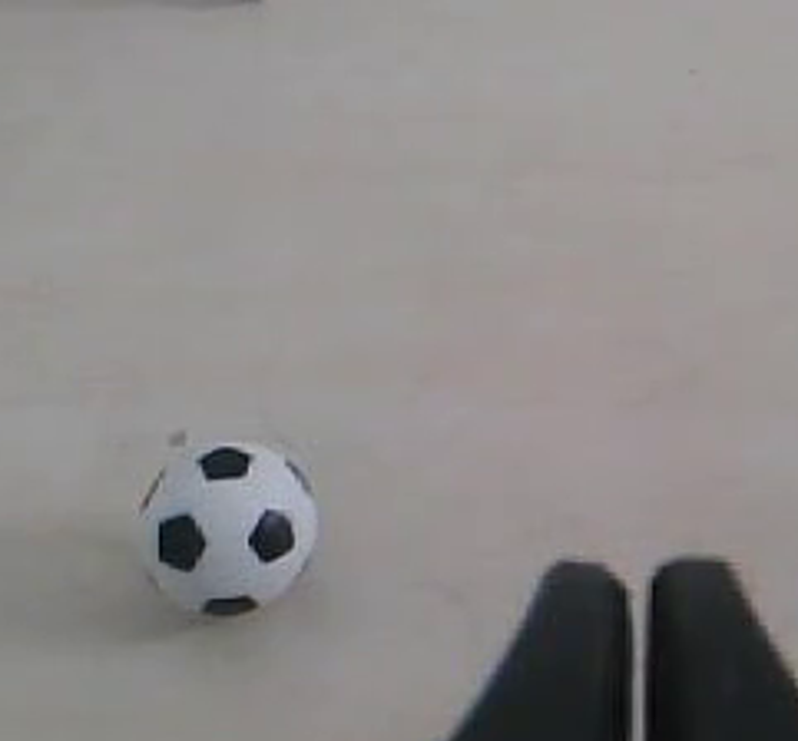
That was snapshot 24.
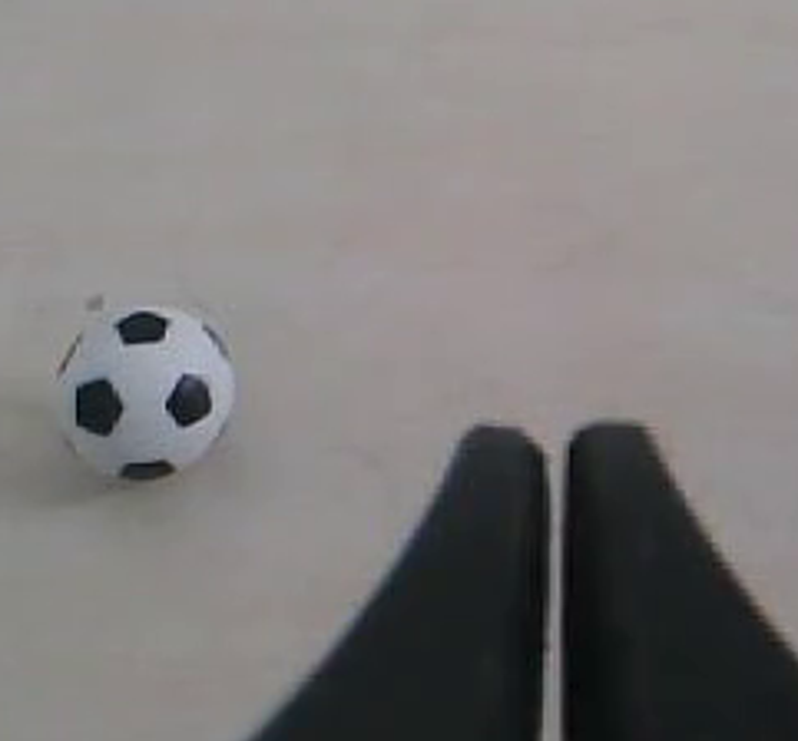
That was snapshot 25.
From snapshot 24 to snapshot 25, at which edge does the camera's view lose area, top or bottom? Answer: Top.
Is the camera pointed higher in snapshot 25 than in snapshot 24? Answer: No.
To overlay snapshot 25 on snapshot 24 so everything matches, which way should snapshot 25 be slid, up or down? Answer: Down.
